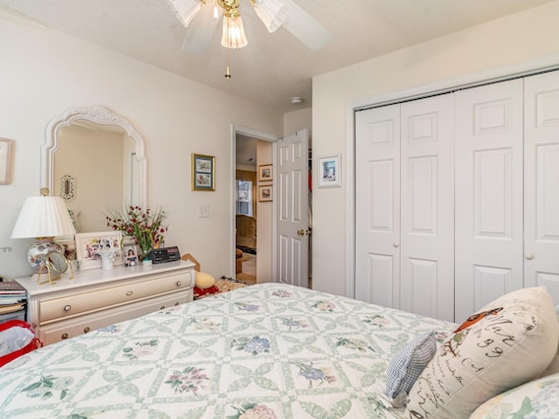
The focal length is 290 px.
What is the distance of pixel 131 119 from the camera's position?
2.55 metres

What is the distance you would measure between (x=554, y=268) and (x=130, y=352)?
2.47m

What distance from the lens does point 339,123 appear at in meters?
2.78

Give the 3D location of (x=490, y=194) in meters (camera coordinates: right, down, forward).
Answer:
(1.53, -0.11, 2.07)

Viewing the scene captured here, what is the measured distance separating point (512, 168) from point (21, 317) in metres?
3.29

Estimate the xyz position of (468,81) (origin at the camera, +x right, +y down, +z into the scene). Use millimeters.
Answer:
(1394, -942, 2103)

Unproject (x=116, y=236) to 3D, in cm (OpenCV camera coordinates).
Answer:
(-135, 23, 240)

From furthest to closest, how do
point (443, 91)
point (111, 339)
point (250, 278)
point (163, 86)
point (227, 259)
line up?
point (250, 278) → point (227, 259) → point (163, 86) → point (443, 91) → point (111, 339)

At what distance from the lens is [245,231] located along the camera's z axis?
7.79 metres

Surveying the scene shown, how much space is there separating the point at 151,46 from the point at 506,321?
2.78m

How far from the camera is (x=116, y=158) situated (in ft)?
8.15

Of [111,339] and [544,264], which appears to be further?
[544,264]

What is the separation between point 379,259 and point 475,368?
2.04 m

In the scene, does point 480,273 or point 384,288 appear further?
point 384,288

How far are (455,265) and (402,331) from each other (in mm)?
1284

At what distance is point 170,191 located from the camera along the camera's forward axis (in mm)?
2820

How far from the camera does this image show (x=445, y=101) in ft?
7.38

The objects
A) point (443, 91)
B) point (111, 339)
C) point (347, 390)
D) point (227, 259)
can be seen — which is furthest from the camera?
point (227, 259)

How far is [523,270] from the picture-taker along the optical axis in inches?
76.8

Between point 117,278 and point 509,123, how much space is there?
2.95 m

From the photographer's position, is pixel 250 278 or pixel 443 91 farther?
pixel 250 278

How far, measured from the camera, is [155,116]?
107 inches

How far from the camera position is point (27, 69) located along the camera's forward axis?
201cm
